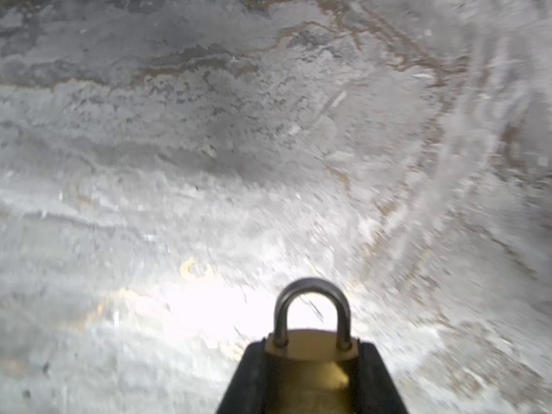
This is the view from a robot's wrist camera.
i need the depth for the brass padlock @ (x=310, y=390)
Maybe 87 millimetres.
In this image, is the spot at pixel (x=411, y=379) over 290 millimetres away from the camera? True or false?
False
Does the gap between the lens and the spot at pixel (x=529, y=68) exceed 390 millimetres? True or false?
False
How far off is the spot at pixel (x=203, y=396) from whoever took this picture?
185 millimetres from the camera.
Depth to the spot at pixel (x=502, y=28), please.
Somewhere near 158 millimetres.
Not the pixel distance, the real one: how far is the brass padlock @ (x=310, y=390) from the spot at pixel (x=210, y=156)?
Approximately 103 millimetres.
